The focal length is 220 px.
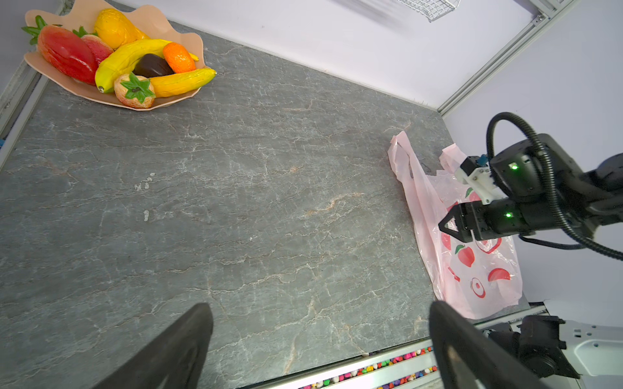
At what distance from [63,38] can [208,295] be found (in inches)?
16.06

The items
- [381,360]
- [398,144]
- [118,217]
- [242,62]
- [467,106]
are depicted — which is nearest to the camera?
[118,217]

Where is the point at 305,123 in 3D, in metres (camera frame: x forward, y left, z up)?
(0.562, 0.021, 0.164)

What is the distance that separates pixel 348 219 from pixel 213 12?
1.931 feet

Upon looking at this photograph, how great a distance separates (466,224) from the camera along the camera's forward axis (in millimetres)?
398

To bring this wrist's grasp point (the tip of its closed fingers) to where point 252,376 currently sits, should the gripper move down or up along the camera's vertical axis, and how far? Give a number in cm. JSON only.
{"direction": "down", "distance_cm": 19.2}

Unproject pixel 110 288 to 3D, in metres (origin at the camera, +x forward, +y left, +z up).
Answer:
(0.286, 0.267, -0.118)

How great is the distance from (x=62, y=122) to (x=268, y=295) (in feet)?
1.36

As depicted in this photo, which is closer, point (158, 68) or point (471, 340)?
point (471, 340)

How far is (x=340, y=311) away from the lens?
15.43 inches

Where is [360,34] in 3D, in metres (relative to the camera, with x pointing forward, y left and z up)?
(0.645, -0.139, 0.435)

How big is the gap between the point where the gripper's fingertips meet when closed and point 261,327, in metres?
0.29

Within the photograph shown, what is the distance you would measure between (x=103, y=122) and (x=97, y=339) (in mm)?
310

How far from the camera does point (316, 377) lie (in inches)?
13.25

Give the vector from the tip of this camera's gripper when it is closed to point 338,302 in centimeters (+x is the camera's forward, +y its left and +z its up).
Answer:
(30.2, -4.5, -13.7)

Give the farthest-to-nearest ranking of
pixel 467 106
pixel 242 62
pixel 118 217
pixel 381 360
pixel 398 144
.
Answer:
pixel 467 106 → pixel 398 144 → pixel 242 62 → pixel 381 360 → pixel 118 217

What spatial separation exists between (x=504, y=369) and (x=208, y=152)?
45.7 cm

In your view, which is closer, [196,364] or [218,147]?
[196,364]

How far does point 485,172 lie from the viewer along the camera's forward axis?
15.06 inches

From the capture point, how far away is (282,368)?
0.32 meters

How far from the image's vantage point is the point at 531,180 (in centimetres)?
30.2

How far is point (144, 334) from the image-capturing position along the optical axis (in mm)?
281

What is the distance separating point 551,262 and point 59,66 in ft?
3.83

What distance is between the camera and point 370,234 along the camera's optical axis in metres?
0.49

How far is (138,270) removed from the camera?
30.5 cm

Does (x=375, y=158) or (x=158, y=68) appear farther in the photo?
(x=375, y=158)

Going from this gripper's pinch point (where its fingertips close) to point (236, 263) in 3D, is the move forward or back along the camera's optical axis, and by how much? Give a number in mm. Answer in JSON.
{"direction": "forward", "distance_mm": 262}
